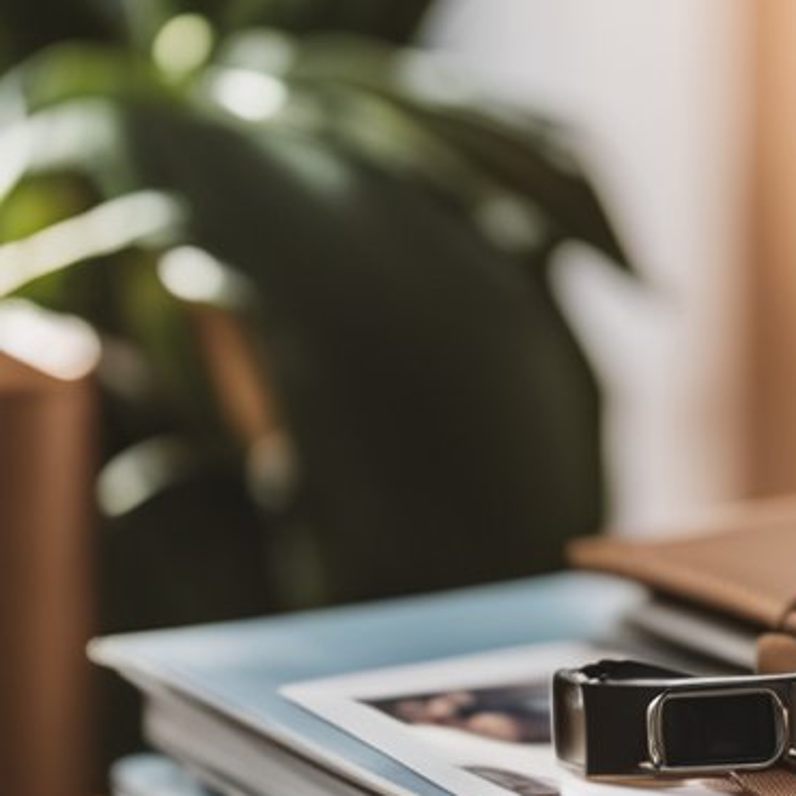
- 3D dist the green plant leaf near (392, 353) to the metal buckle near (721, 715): 36 cm
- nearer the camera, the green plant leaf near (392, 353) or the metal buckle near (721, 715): the metal buckle
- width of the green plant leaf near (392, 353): 7 cm
